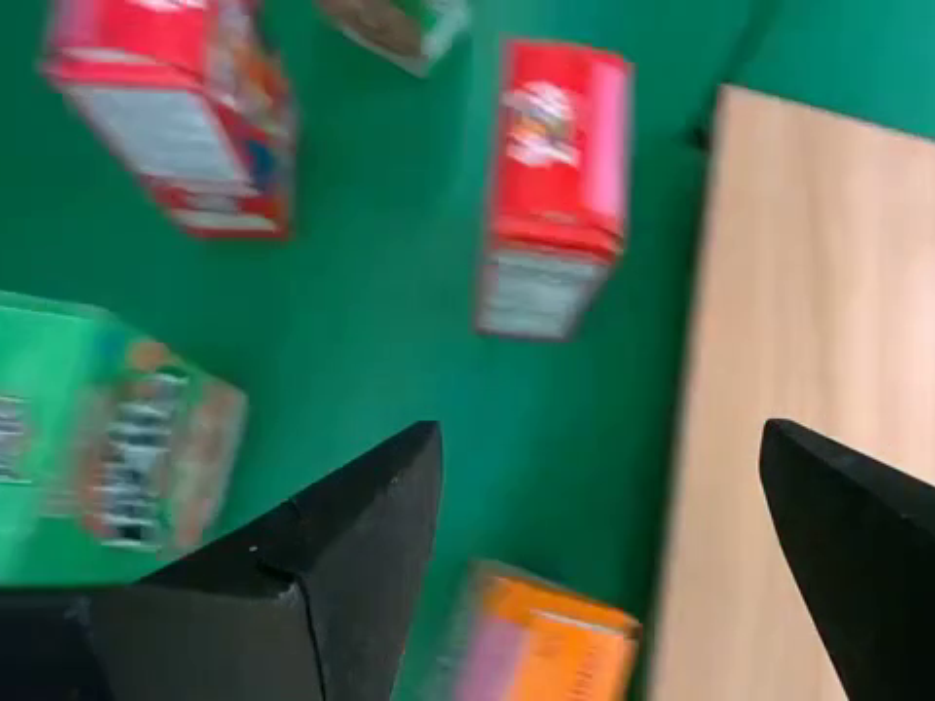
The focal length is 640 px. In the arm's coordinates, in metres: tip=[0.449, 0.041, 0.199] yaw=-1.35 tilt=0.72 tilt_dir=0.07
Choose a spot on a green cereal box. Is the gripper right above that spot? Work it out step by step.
Green cereal box: at (90, 425)
Going straight down, the gripper lands at: (526, 537)
Offset right in the image: about -0.127 m
Offset up in the image: about 0.019 m
Image right, in the arm's axes = (cos(yaw), sin(yaw)) = (cos(-1.35), sin(-1.35)) = (0.219, -0.976)
Image up, in the arm's axes = (-sin(yaw), cos(yaw)) = (0.976, 0.219)
Move = offset right * image right + offset up * image up = -0.127 * (0.219, -0.976) + 0.019 * (0.976, 0.219) = (-0.009, 0.128) m
Target = tip + move = (0.449, 0.041) + (-0.009, 0.128) = (0.440, 0.169) m
Length of the move = sqrt((-0.009)^2 + 0.128^2) = 0.128 m
Lined up (within 0.02 m)? 0.128 >= 0.02, so no
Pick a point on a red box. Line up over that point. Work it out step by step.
Red box: at (160, 67)
Going straight down, the gripper lands at: (526, 537)
Offset right in the image: about -0.124 m
Offset up in the image: about 0.124 m
Image right, in the arm's axes = (cos(yaw), sin(yaw)) = (cos(-1.35), sin(-1.35)) = (0.219, -0.976)
Image up, in the arm's axes = (-sin(yaw), cos(yaw)) = (0.976, 0.219)
Move = offset right * image right + offset up * image up = -0.124 * (0.219, -0.976) + 0.124 * (0.976, 0.219) = (0.094, 0.148) m
Target = tip + move = (0.449, 0.041) + (0.094, 0.148) = (0.543, 0.189) m
Length of the move = sqrt(0.094^2 + 0.148^2) = 0.175 m
Lined up before the move (within 0.02 m)? 0.175 >= 0.02, so no
